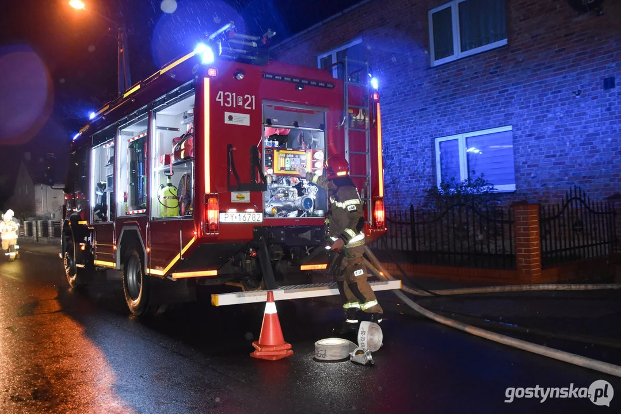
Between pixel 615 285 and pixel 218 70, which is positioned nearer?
pixel 218 70

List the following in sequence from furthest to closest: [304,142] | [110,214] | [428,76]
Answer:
[428,76]
[110,214]
[304,142]

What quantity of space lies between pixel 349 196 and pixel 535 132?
642 cm

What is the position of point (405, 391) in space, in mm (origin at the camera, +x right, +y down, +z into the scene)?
(736, 1435, 4172)

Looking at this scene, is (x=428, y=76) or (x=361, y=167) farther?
(x=428, y=76)

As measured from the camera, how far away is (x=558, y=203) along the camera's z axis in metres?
9.61

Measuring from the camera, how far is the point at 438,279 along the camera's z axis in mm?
9195

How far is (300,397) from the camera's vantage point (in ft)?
13.4

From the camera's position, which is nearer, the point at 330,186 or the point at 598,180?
the point at 330,186

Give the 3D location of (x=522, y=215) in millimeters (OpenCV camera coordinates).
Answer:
(3278, 138, 8305)

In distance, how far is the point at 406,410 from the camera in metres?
3.79

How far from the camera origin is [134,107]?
304 inches

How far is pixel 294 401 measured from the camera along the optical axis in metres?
4.02

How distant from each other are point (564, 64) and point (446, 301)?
5808mm

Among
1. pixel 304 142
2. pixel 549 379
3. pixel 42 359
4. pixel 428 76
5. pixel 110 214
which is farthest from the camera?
pixel 428 76

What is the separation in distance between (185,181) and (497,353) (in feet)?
13.7

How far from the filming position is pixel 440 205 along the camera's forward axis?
11078 mm

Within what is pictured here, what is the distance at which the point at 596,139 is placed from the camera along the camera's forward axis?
9953 millimetres

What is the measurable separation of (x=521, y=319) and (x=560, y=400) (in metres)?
2.38

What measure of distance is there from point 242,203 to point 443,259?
475 centimetres

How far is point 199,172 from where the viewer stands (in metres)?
5.93

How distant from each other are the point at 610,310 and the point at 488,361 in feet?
8.40

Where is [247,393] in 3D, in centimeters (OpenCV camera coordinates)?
(-49, 146, 420)
